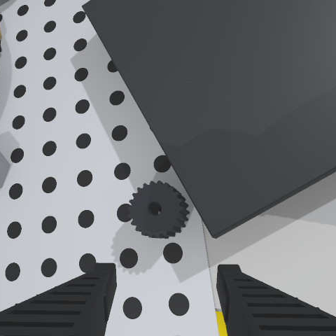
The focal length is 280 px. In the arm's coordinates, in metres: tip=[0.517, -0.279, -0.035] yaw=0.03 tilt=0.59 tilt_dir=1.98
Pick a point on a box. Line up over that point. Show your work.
Box: at (252, 91)
Where the gripper would land: (185, 267)
Error right in the picture ≈ 0.044 m
Error up in the picture ≈ 0.098 m
Picture right, in the arm's axes = (cos(yaw), sin(yaw)) = (cos(0.03), sin(0.03)) = (1.000, 0.030)
Picture up, in the arm's axes = (-sin(yaw), cos(yaw)) = (-0.030, 1.000)
Move = error right × picture right + error up × picture up = 0.044 × (1.000, 0.030) + 0.098 × (-0.030, 1.000) = (0.041, 0.099) m
New position = tip + move = (0.517, -0.279) + (0.041, 0.099) = (0.558, -0.180) m
Distance to move = √(0.041² + 0.099²) = 0.107 m
Lined up to begin with (within 0.02 m)? 0.107 ≥ 0.02, so no
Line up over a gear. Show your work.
Gear: at (150, 206)
Where the gripper would land: (185, 267)
Error right in the picture ≈ -0.018 m
Error up in the picture ≈ 0.036 m
Picture right, in the arm's axes = (cos(yaw), sin(yaw)) = (cos(0.03), sin(0.03)) = (1.000, 0.030)
Picture up, in the arm's axes = (-sin(yaw), cos(yaw)) = (-0.030, 1.000)
Move = error right × picture right + error up × picture up = -0.018 × (1.000, 0.030) + 0.036 × (-0.030, 1.000) = (-0.019, 0.035) m
New position = tip + move = (0.517, -0.279) + (-0.019, 0.035) = (0.498, -0.244) m
Distance to move = √((-0.019)² + 0.035²) = 0.040 m
Lined up to begin with (within 0.02 m)? 0.040 ≥ 0.02, so no
